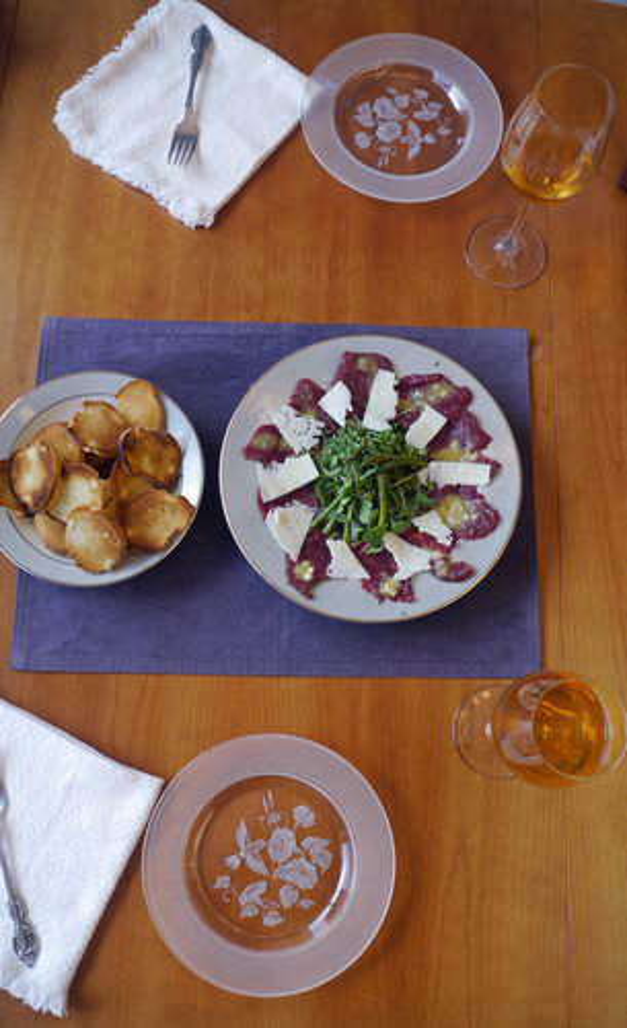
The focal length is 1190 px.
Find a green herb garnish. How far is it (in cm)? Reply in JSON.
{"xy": [369, 484], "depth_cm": 107.1}
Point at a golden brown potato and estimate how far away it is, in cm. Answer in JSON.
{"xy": [35, 475], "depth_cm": 105.0}
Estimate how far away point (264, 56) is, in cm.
122.3
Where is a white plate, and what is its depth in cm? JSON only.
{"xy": [323, 375], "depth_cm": 111.7}
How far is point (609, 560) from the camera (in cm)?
113.4
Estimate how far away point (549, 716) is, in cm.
98.4
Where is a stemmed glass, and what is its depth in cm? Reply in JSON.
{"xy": [543, 167], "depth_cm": 106.3}
